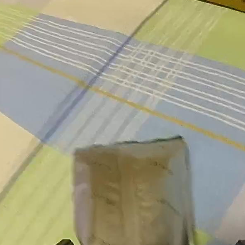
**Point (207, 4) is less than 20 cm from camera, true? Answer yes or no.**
No.

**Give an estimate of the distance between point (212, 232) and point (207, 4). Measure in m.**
0.25 m.

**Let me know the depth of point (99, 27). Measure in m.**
0.35 m.

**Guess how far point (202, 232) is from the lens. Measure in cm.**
19 cm.

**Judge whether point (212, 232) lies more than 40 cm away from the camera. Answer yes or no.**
No.

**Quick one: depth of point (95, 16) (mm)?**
367 mm.

